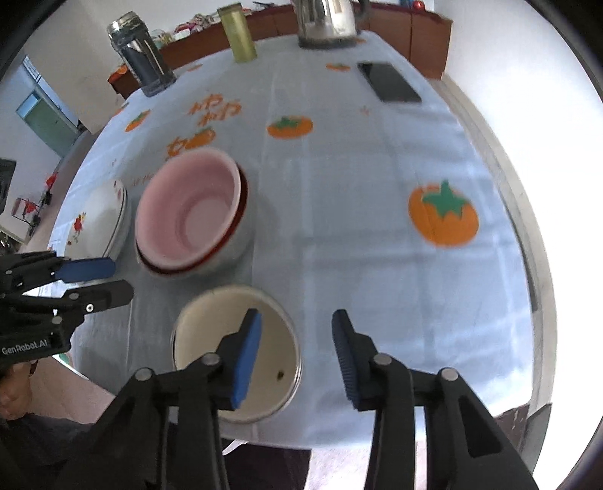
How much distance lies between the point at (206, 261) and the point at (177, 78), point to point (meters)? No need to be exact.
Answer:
Estimated: 0.74 m.
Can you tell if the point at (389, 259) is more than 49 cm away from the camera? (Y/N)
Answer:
N
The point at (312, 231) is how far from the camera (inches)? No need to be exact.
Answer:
Around 9 in.
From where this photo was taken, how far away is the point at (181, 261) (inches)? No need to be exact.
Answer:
Approximately 7 in.
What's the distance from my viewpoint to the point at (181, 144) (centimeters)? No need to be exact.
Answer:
That's 32 cm.
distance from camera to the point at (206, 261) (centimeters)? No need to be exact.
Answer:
16 cm, roughly.
